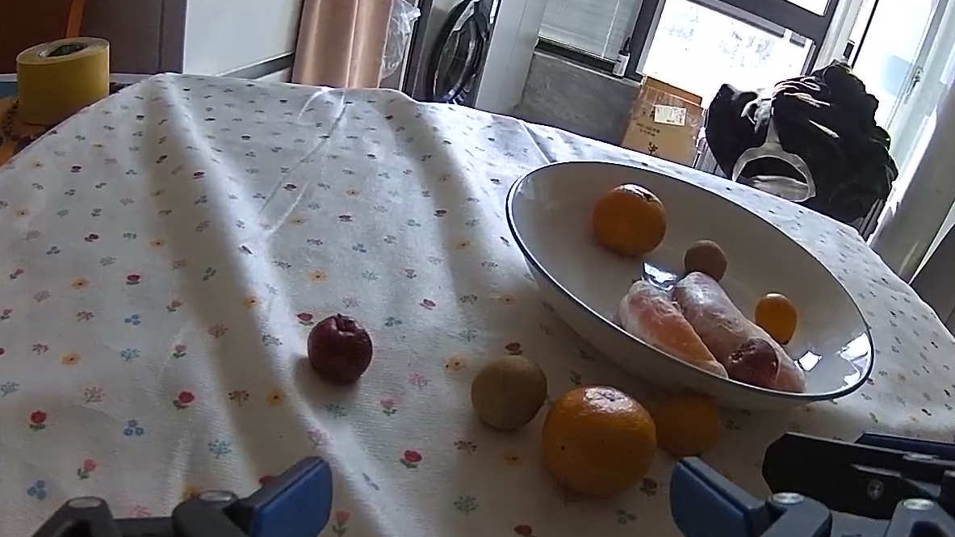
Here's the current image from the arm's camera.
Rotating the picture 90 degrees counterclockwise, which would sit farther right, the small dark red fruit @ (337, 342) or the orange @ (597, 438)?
The orange
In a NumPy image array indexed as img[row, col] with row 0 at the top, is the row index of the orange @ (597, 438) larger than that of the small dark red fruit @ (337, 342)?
Yes
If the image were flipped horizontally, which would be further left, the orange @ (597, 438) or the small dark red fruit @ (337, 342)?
The orange
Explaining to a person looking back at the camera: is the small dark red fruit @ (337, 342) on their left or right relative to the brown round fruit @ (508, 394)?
Right
